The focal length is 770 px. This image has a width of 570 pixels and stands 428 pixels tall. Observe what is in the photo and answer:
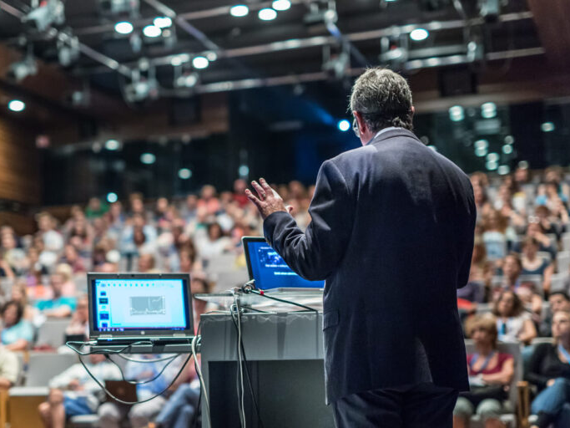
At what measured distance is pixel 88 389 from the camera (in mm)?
5145

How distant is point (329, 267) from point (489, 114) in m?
9.76

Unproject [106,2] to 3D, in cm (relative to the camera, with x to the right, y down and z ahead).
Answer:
(-169, -199, 729)

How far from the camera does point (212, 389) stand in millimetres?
2424

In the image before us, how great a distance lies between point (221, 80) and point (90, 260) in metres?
4.10

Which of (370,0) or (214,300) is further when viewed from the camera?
(370,0)

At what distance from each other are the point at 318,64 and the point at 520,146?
310 cm

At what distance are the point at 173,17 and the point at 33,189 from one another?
483 centimetres

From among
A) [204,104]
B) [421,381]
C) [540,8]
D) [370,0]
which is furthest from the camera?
[204,104]

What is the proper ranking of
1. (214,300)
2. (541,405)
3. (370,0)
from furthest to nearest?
(370,0), (541,405), (214,300)

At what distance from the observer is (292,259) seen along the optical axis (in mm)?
1793

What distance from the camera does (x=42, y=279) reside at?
815cm

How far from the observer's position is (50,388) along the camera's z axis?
4954 mm

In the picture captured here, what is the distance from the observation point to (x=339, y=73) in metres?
9.43

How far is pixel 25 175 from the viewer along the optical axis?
1223 cm

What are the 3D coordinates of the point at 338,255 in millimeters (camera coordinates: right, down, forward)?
(120, 93, 1734)

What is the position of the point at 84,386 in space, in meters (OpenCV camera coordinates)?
(-1.35, 1.16, 5.20)

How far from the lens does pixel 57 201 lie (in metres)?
12.6

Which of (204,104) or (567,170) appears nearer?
(567,170)

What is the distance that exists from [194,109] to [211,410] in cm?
1030

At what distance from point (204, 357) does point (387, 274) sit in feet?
2.73

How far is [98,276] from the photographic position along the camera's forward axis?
2789 mm
